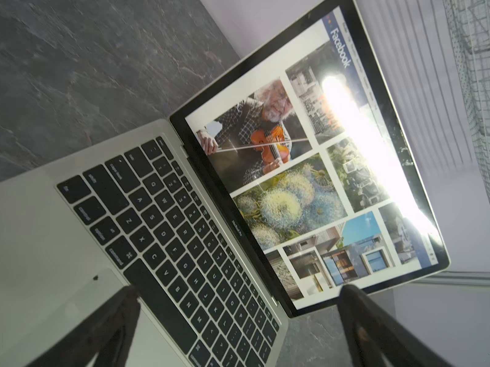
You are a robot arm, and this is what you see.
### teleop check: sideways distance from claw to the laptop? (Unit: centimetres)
Probably 3 cm to the right.

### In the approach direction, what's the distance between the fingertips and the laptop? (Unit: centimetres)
That'd be 15 cm.

